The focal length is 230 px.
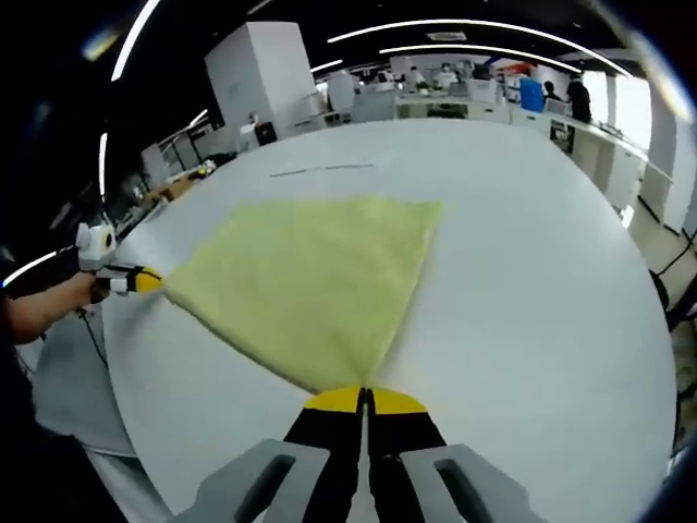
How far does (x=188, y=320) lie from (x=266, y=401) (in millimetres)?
157

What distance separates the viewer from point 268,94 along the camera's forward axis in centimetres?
189.1

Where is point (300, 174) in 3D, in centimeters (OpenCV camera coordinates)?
(-13.4, -23.2, 46.1)

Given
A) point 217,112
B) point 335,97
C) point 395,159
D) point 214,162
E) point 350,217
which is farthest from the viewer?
point 217,112

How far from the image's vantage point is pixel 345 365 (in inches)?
5.40

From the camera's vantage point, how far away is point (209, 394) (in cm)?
14.3

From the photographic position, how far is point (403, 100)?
1.768 metres

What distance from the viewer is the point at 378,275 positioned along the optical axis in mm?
188

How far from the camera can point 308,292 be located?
188mm

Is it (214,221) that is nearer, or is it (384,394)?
(384,394)

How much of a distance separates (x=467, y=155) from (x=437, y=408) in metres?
0.446

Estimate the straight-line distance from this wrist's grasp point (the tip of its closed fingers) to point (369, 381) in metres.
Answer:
0.008

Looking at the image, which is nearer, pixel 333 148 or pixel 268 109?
pixel 333 148

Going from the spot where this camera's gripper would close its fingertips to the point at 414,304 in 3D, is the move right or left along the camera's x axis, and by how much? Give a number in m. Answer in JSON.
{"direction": "right", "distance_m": 0.029}

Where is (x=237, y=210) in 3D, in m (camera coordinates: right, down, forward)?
(-0.235, -0.133, 0.385)

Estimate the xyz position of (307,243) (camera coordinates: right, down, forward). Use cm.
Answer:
(-5.7, -3.9, 24.3)

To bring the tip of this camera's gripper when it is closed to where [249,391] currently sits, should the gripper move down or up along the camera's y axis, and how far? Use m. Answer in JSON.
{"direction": "down", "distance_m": 0.027}

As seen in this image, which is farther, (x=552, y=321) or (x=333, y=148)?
(x=333, y=148)

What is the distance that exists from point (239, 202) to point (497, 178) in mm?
506

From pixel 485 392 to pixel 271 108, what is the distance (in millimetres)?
3041

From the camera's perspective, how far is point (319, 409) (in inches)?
3.30

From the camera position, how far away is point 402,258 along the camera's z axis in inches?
7.81

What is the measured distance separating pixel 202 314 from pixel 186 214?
567 millimetres

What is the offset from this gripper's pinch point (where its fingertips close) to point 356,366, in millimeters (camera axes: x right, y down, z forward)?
(-14, -2, 8)

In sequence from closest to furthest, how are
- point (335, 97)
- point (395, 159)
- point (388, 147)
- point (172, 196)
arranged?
1. point (395, 159)
2. point (388, 147)
3. point (172, 196)
4. point (335, 97)

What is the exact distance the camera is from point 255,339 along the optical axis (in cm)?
17.2

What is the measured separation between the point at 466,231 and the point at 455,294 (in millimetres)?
84
